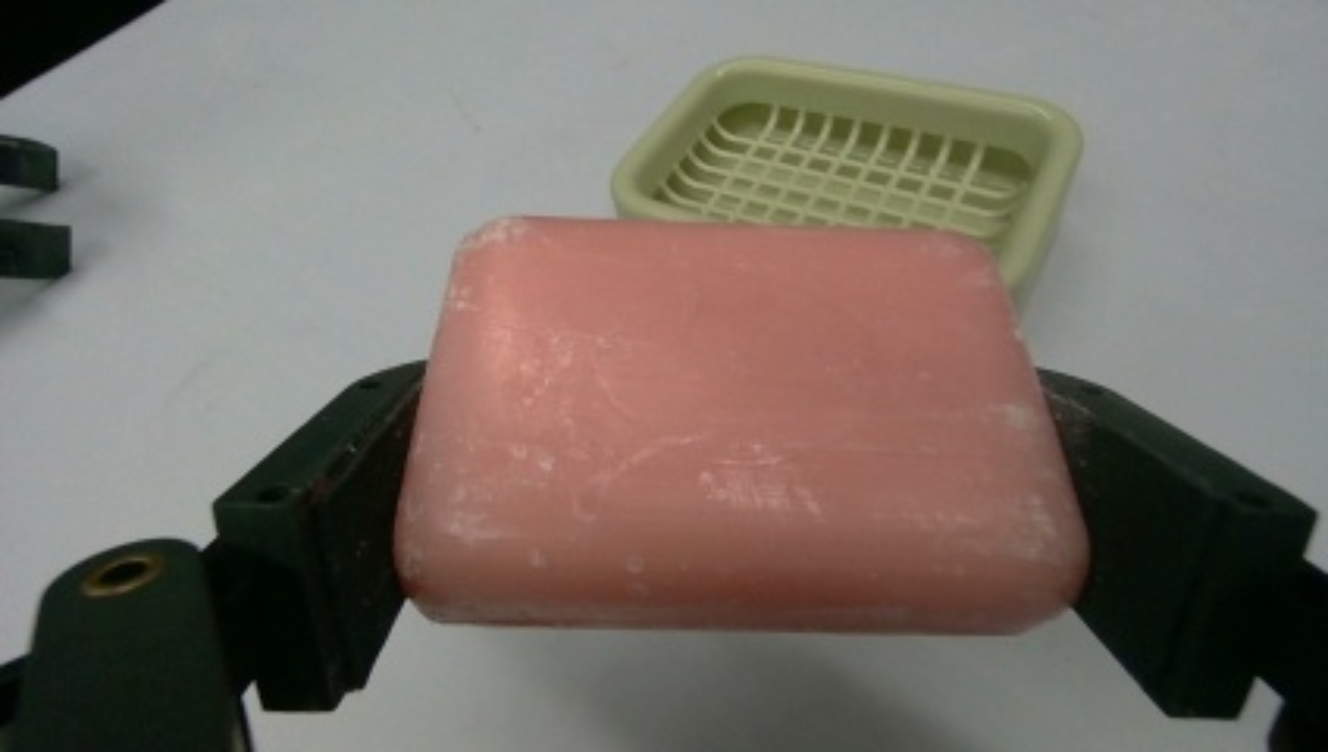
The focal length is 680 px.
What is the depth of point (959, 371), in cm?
7.7
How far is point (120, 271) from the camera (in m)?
0.288
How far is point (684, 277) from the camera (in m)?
0.083
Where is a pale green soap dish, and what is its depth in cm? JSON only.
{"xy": [790, 142], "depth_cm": 23.5}
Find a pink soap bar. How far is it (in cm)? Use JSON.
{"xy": [740, 446], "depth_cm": 7.1}
